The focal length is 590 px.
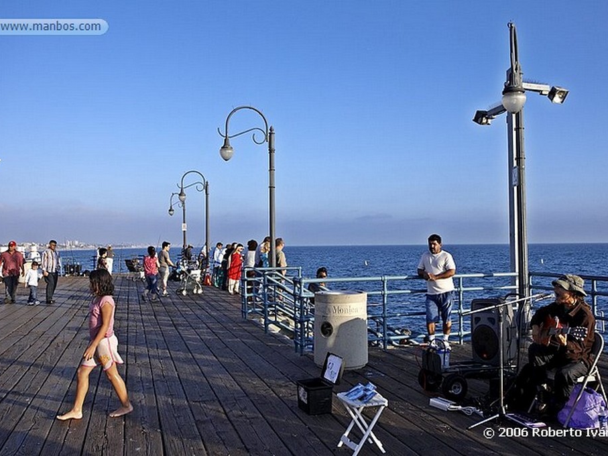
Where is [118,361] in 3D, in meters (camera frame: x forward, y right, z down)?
(5.62, -1.73, 1.25)

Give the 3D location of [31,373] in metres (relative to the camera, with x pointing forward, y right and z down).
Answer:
(7.78, -3.53, 1.89)

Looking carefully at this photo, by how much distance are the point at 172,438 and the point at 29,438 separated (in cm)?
125

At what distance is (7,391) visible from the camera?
685 cm

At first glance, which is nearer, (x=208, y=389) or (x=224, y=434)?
(x=224, y=434)

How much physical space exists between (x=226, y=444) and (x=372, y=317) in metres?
4.18

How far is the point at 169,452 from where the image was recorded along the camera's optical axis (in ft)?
15.7

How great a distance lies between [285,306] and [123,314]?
14.1 ft

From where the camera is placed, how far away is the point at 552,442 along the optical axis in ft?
15.6

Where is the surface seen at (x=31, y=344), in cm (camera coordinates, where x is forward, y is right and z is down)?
(1004, -455, 194)

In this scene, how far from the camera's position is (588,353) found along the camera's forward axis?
17.5 ft

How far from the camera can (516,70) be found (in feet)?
25.8

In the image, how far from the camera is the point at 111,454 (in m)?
4.78

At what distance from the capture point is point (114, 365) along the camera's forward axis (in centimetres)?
556

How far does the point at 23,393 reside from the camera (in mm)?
6786

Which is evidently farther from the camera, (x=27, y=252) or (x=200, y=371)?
(x=27, y=252)

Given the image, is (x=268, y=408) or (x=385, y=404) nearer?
(x=385, y=404)

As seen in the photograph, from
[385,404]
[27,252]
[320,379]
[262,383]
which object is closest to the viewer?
[385,404]

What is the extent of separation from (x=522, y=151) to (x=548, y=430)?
14.5 feet

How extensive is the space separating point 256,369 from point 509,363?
3.16m

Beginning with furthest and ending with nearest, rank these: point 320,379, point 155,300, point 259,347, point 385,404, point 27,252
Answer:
point 27,252
point 155,300
point 259,347
point 320,379
point 385,404

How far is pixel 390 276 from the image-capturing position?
8799 millimetres

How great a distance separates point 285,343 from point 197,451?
5023mm
